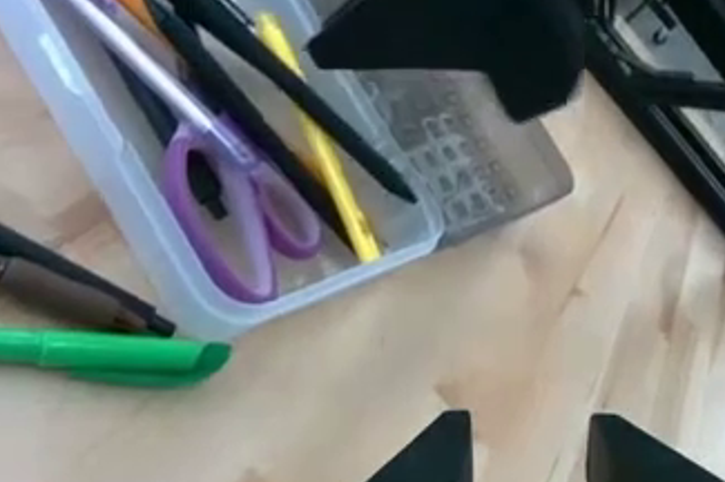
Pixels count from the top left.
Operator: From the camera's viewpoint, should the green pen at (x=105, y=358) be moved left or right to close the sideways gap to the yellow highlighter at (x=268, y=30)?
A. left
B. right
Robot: B
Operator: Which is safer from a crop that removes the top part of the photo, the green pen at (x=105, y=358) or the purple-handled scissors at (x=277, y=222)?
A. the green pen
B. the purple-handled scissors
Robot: A
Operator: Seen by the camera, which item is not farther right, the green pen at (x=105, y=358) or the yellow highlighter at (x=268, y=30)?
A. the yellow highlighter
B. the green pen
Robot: B
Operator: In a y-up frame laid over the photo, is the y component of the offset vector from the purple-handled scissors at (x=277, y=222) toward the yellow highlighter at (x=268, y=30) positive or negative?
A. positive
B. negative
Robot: A
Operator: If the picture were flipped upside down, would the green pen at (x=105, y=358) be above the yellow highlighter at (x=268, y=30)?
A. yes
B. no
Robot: A
